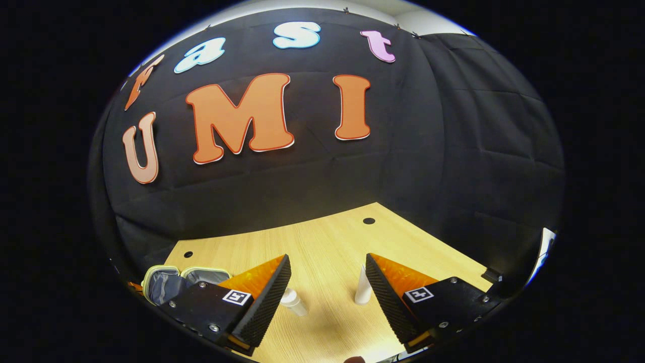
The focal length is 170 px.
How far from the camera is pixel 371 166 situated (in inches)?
26.82

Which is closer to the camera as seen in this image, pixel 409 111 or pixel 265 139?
pixel 265 139

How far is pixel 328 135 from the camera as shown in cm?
54.8

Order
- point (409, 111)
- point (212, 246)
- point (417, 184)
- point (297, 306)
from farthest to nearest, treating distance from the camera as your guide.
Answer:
point (417, 184)
point (409, 111)
point (212, 246)
point (297, 306)

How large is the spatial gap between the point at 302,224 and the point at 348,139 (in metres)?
0.44

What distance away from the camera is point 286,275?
0.12m

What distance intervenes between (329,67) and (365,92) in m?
0.17

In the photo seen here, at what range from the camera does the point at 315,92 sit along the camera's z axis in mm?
456

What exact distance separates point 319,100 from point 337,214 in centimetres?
54.8

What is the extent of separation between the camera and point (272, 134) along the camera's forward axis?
18.69 inches

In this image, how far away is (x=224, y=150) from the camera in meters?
0.44

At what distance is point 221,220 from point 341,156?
0.56 m

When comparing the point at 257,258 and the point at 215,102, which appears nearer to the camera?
the point at 215,102

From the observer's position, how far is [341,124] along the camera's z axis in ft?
1.79

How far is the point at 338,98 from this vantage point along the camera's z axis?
49.3 centimetres

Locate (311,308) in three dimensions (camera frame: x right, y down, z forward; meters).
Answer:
(-0.028, 0.341, 0.287)

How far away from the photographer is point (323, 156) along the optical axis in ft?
1.90

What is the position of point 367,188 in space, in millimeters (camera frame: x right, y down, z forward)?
(203, 11, 731)

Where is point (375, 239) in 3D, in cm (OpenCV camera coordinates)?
(18.7, 21.7, 53.4)

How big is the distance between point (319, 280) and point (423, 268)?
311mm

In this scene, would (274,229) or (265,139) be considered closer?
(265,139)

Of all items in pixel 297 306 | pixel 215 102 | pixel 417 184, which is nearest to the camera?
pixel 297 306

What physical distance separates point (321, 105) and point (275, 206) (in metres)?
0.46
